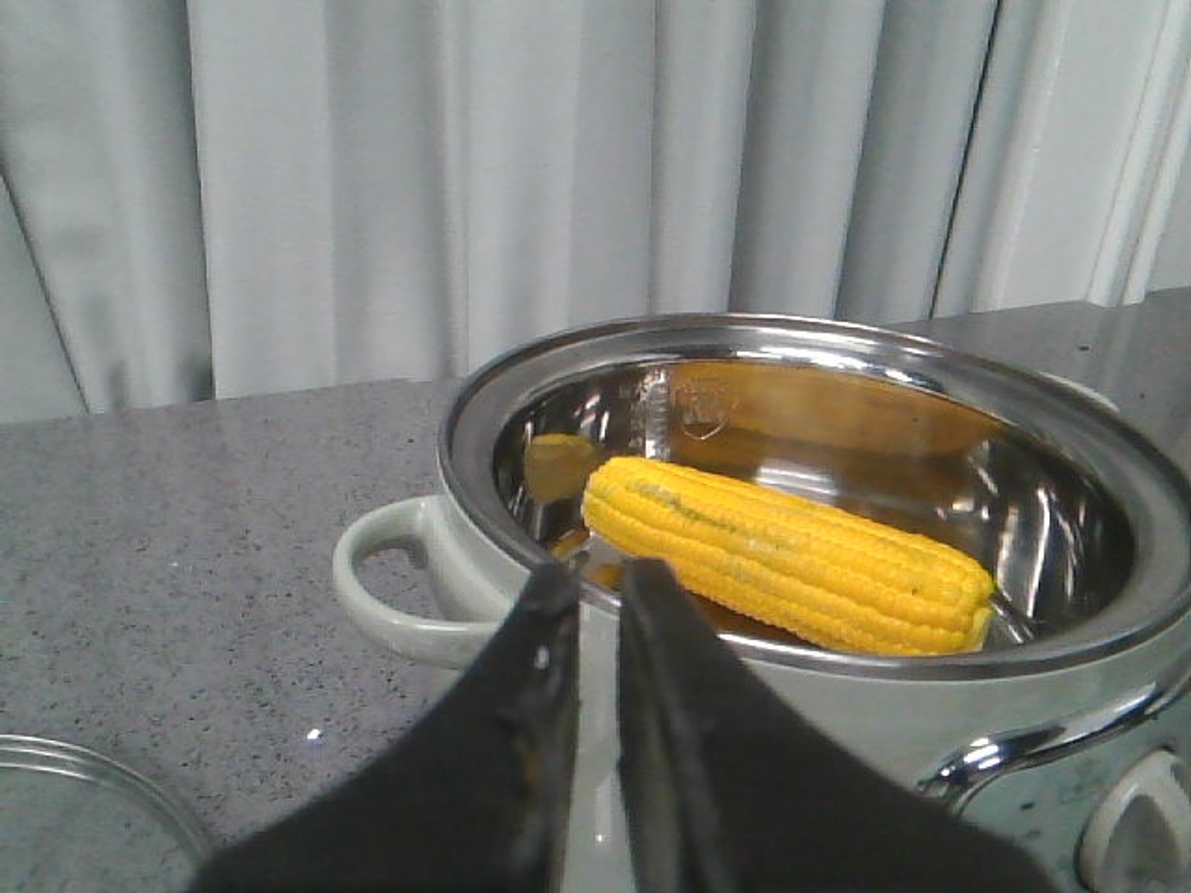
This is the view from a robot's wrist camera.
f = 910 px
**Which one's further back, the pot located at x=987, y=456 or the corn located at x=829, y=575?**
the pot

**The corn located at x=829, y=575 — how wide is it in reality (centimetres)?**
4.6 cm

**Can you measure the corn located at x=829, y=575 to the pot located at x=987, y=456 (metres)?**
0.099 m

